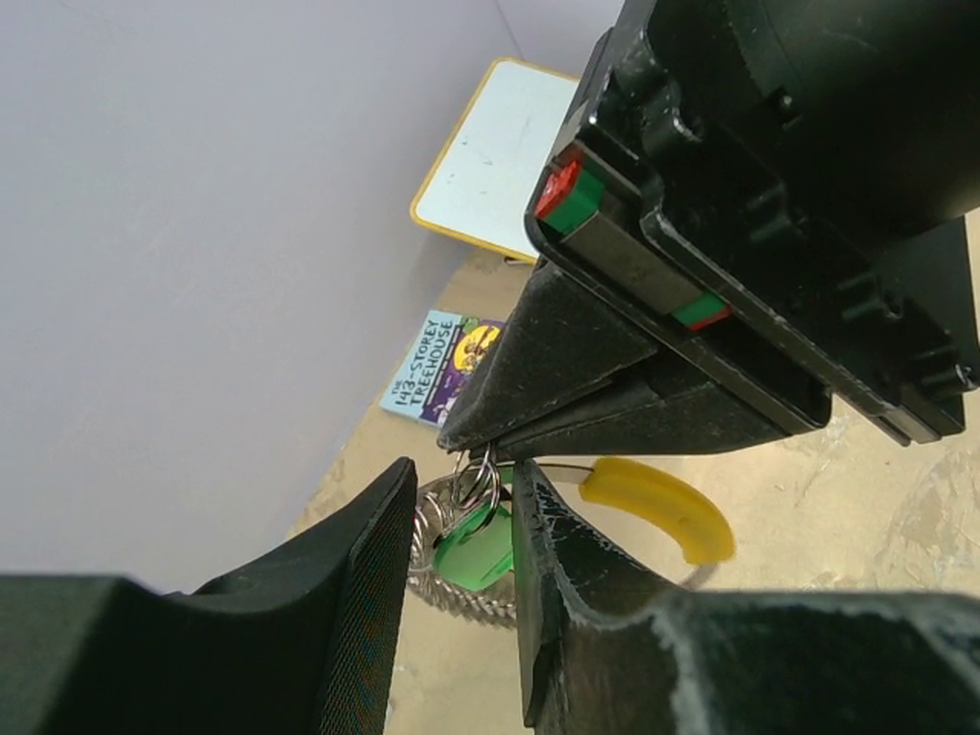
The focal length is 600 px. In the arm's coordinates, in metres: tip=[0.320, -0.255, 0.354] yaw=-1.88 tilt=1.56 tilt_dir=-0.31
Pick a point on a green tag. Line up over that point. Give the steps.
Green tag: pixel (478, 555)
Spot straight below the gripper: (470, 478)
Gap right in the picture ≈ -0.006 m
Gap up in the picture ≈ -0.014 m
Picture right, in the arm's axes = (cos(yaw), sin(yaw)) = (cos(-1.88), sin(-1.88)) = (-0.304, -0.953)
Picture up, in the arm's axes = (-sin(yaw), cos(yaw)) = (0.953, -0.304)
Move = gap right · picture right + gap up · picture up = -0.006 · (-0.304, -0.953) + (-0.014) · (0.953, -0.304) = (-0.012, 0.010) m
Target = tip + move = (0.320, -0.255) + (-0.012, 0.010) = (0.308, -0.245) m
Distance to move = √((-0.012)² + 0.010²) = 0.016 m
Already lined up (within 0.02 m)? 0.016 < 0.02, so yes
